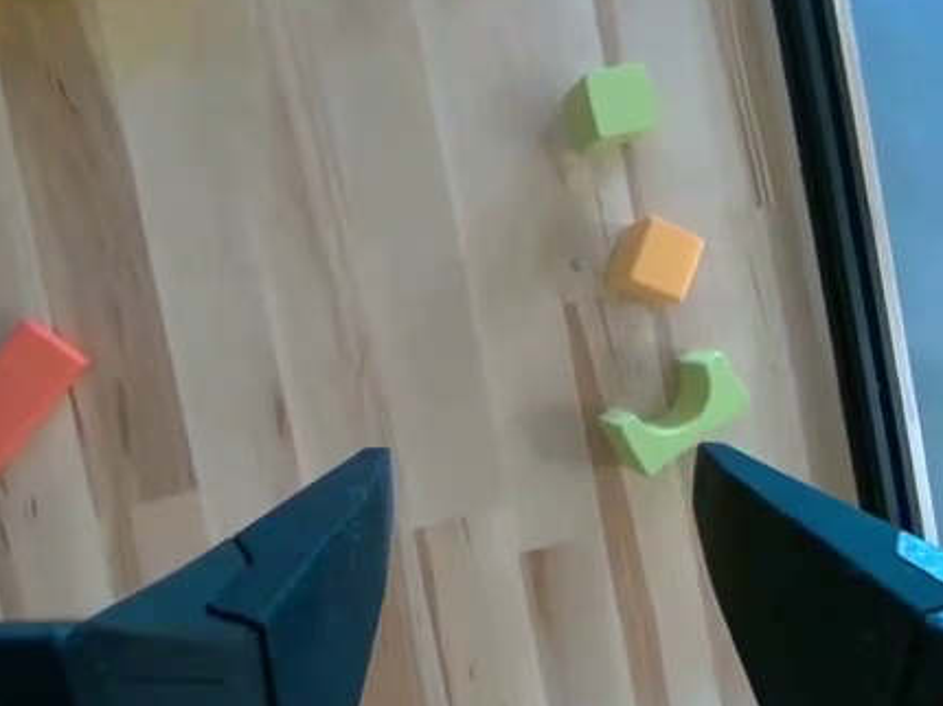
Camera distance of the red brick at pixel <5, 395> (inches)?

11.1

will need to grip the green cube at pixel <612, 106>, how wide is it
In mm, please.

42

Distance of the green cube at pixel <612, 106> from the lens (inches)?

12.4

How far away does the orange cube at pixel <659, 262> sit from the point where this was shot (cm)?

32.0

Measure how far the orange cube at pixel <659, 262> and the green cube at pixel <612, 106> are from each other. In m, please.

0.072

